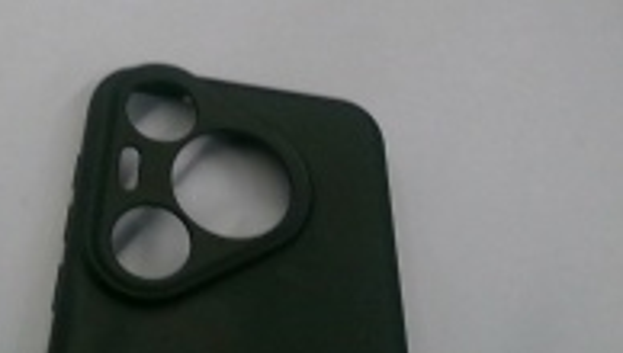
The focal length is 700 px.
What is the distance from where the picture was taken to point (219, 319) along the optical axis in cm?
14.9

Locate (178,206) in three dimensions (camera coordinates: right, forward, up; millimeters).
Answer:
(-31, 158, -7)

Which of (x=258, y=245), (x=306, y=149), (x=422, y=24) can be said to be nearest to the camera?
(x=258, y=245)

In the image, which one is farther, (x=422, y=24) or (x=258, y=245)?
(x=422, y=24)

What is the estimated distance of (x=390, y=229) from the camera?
0.574 ft

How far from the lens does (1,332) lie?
0.473ft

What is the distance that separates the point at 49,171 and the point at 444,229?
0.105m

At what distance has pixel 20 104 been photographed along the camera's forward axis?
0.566 feet

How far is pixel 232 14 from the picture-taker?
0.211 meters

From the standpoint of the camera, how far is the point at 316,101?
187mm

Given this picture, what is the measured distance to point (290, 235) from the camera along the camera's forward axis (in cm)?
16.2

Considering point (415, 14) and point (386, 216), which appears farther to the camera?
point (415, 14)

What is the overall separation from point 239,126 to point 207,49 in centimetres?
3.8

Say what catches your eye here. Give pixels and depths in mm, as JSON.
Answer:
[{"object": "case", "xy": [232, 338], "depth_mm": 148}]

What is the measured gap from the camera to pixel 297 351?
0.497 ft

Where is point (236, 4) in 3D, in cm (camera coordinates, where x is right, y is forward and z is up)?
(-2.4, 21.3, 5.3)
